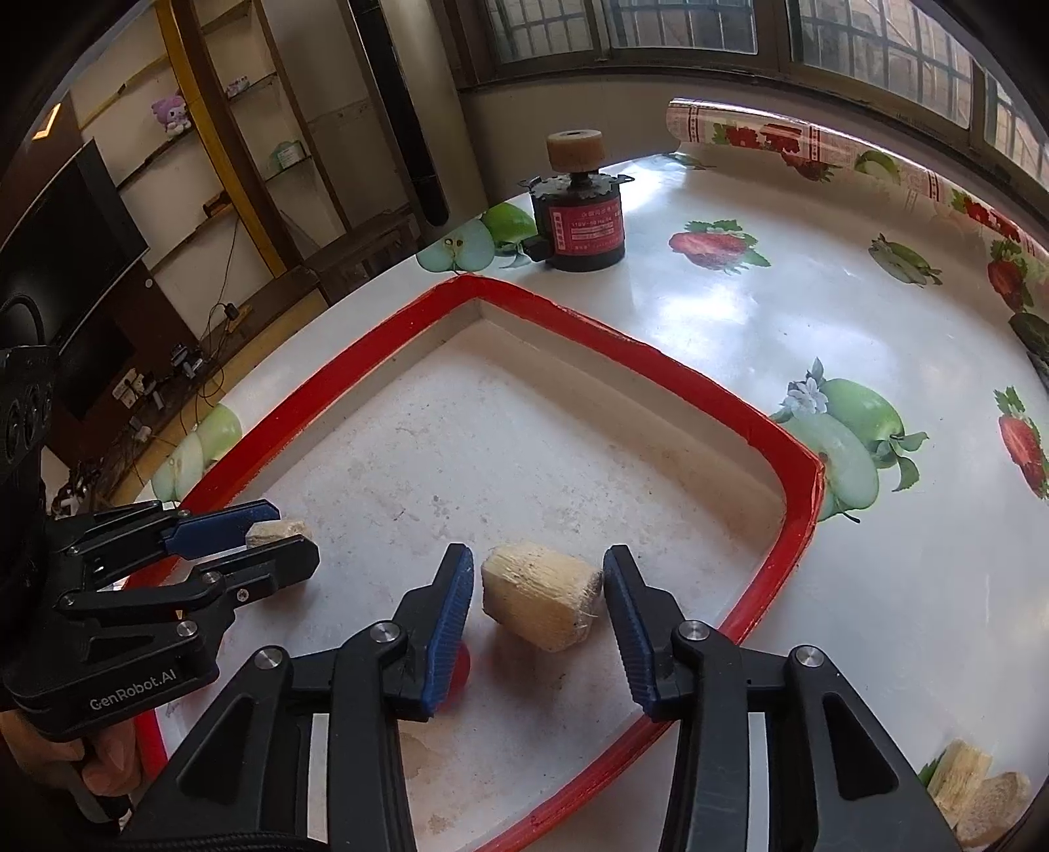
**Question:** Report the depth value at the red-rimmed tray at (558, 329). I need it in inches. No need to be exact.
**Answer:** Maybe 7 in.

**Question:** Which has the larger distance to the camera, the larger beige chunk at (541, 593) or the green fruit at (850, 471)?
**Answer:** The green fruit is the farther one.

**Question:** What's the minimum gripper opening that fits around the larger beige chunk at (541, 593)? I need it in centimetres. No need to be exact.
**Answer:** About 3 cm.

